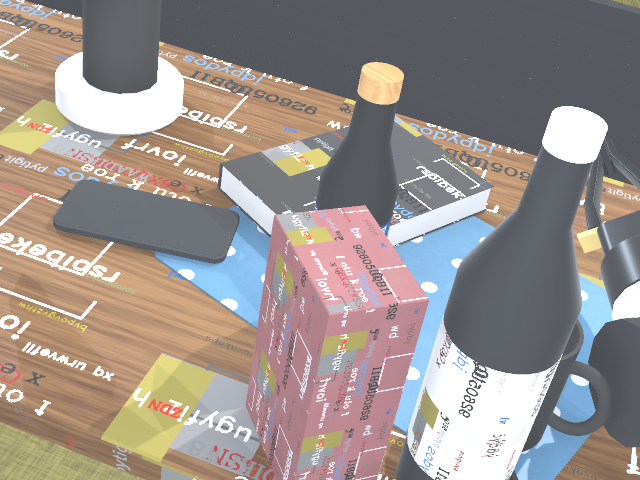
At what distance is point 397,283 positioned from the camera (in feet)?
1.868

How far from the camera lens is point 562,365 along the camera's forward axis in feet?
2.176

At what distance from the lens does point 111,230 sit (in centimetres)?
83.9

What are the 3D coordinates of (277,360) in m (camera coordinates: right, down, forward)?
(-0.028, 0.080, 0.632)

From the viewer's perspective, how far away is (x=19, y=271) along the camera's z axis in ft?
2.604

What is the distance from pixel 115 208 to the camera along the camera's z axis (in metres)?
0.865

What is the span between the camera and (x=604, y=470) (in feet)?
2.351

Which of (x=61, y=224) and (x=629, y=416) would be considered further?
(x=61, y=224)

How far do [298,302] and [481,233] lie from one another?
39.4 cm

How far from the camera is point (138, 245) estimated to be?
0.835 metres

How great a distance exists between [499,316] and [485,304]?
1.0 cm

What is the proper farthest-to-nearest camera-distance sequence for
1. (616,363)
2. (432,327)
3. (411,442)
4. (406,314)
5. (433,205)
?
1. (433,205)
2. (432,327)
3. (616,363)
4. (411,442)
5. (406,314)

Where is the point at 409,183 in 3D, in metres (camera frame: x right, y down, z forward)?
(0.087, -0.055, 0.930)

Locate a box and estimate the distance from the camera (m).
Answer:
(331,345), 0.556 m

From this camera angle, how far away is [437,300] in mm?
843

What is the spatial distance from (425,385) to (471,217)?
14.34 inches

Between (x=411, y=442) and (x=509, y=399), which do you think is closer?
(x=509, y=399)

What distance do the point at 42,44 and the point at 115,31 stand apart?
0.695ft
